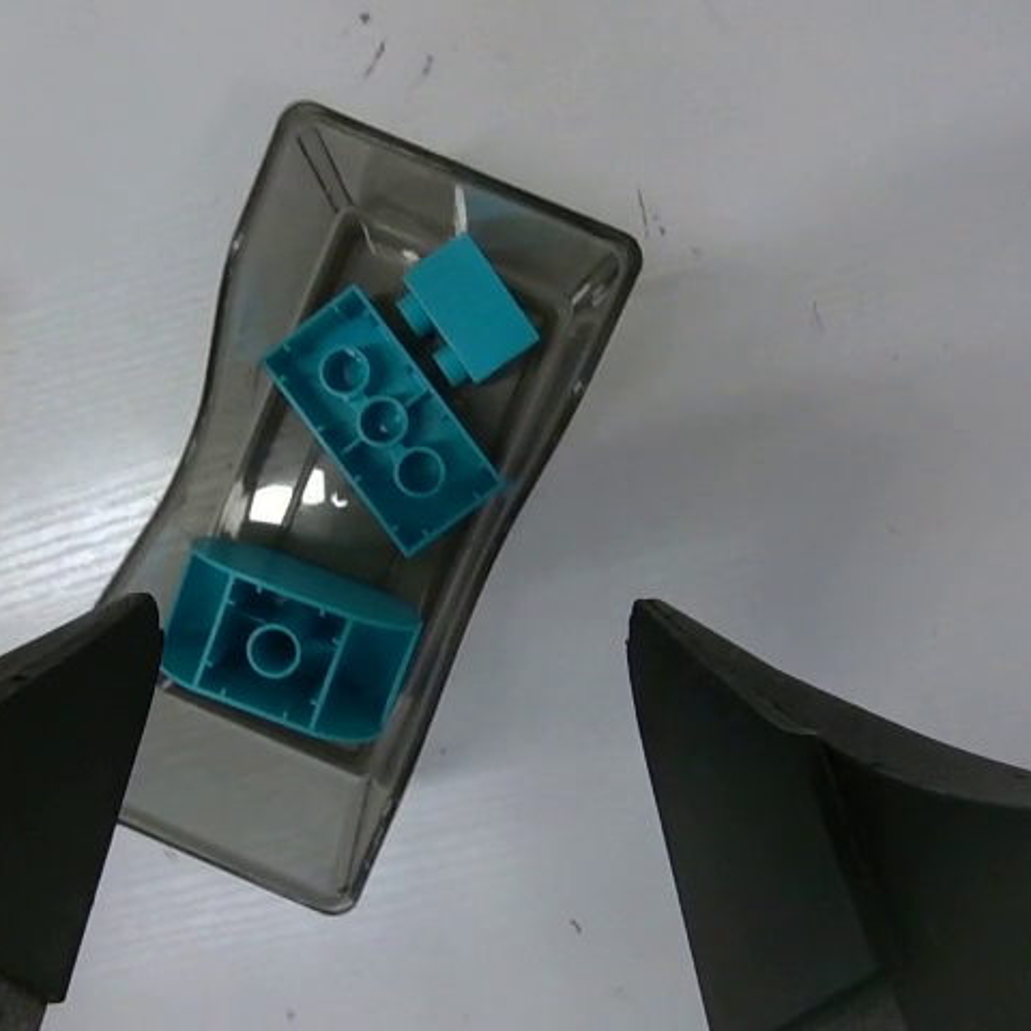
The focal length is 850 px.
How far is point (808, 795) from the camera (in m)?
0.079
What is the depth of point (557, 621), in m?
0.242
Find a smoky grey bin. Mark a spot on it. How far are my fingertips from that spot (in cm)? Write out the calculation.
Where the fingertips would meet: pixel (389, 617), depth ~ 14.9 cm
Smoky grey bin: pixel (265, 828), depth ~ 20.3 cm
Forward = object depth - fingertip depth = 20.3 - 14.9 = 5.4 cm
Right of the fingertips ~ -3.2 cm
Down from the fingertips ~ 5.8 cm
Distance = sqrt(forward**2 + right**2 + down**2) = sqrt(5.4**2 + (-3.2)**2 + 5.8**2) = 8.5 cm
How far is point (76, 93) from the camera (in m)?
0.235
